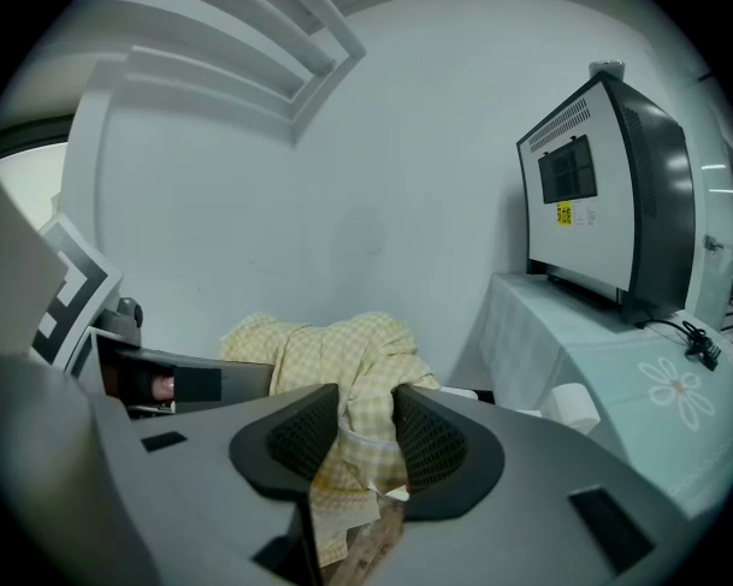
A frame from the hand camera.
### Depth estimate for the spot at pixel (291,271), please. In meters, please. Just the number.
0.886

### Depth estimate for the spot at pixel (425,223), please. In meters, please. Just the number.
0.729

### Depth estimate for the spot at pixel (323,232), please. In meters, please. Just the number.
0.948

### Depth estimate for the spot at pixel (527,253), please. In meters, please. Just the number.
0.493

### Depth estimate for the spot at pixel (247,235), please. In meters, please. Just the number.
0.672

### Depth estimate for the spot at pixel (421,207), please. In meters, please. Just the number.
0.716

